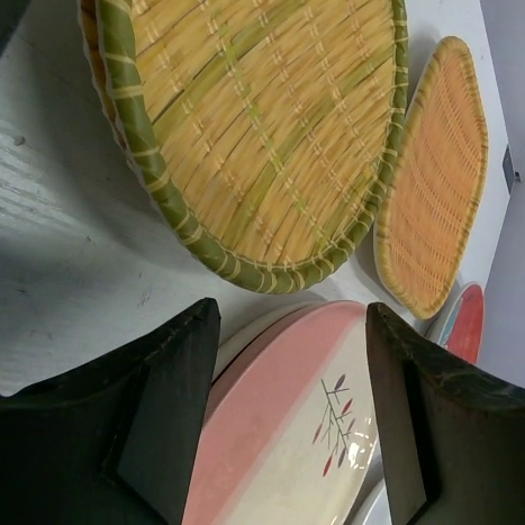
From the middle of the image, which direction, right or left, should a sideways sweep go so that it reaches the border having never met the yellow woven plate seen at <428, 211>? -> left
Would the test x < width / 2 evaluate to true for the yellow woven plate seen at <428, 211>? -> no
